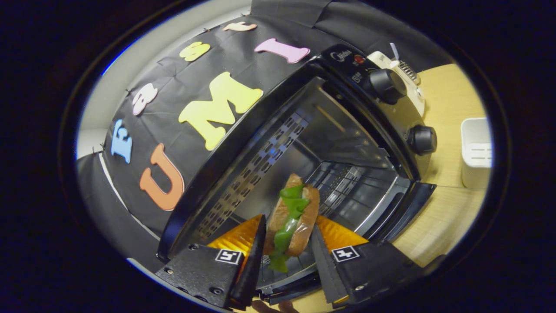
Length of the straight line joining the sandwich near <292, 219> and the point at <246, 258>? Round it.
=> 6 cm.
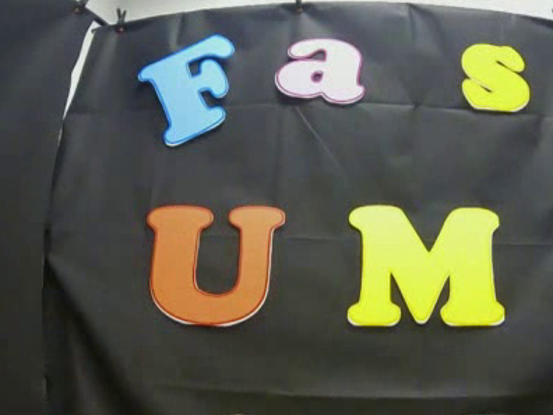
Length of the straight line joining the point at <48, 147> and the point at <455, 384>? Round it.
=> 115 cm.
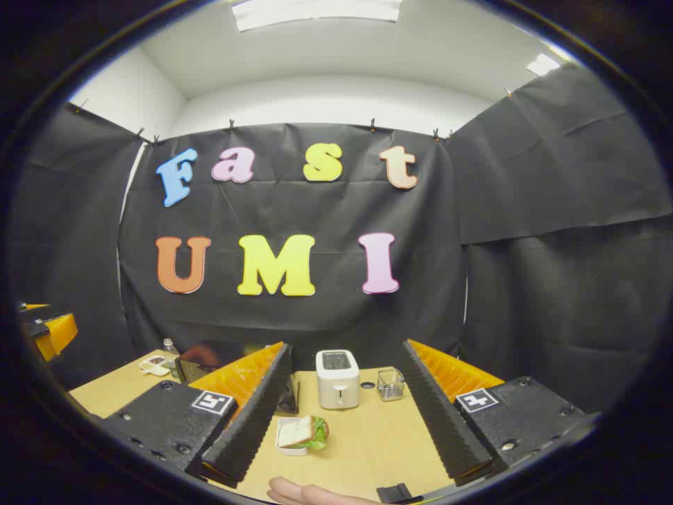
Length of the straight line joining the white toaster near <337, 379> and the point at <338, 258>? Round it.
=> 59 cm.
